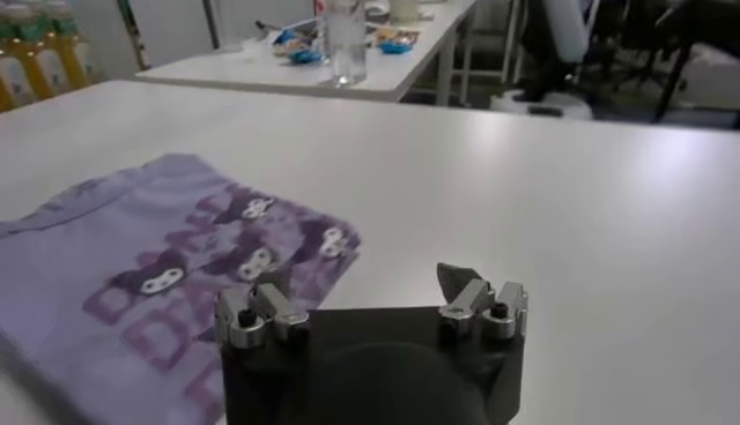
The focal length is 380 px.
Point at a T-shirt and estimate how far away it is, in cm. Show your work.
Position in the image: (162, 260)
Edges: (46, 390), (232, 181)
Apparent span = sqrt((232 - 46)**2 + (390 - 181)**2) = 280 px
Actual span ~ 23.8 cm
Distance from the camera = focal length * actual span / apparent span = 380 * 23.8 / 280 = 32.3 cm
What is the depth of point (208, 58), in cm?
98.0
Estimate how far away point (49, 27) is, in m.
0.815
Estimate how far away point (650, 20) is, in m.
2.966
